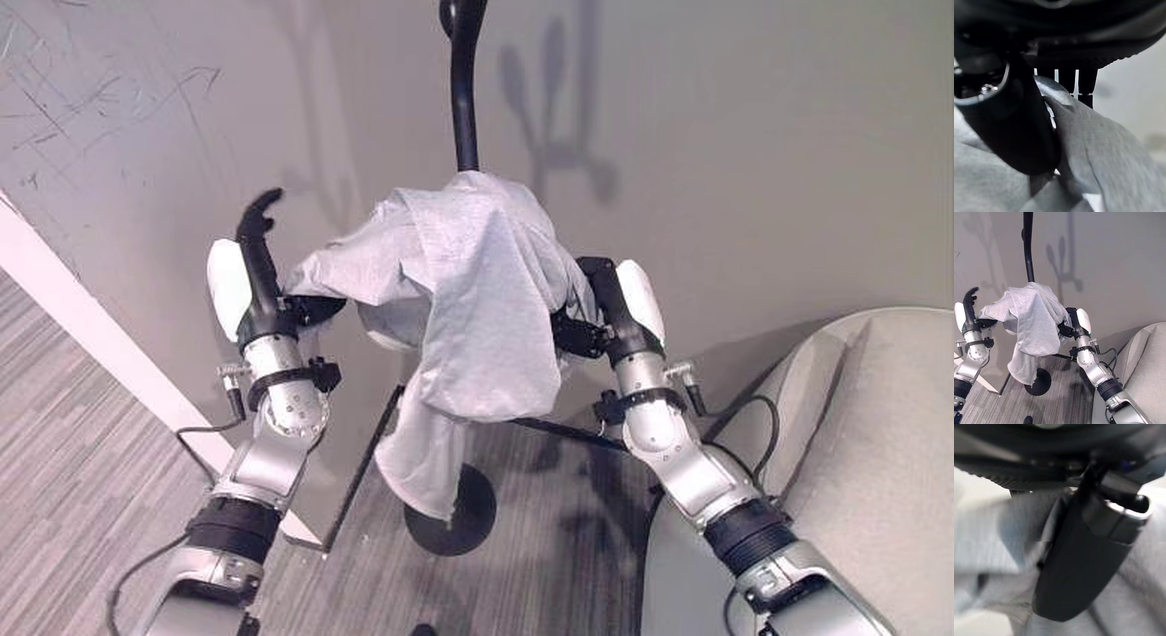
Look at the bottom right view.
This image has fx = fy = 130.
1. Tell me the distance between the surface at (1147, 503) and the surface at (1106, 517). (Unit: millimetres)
21 mm
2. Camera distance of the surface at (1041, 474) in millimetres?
62 mm
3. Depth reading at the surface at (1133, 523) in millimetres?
62 mm
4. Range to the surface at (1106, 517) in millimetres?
62 mm
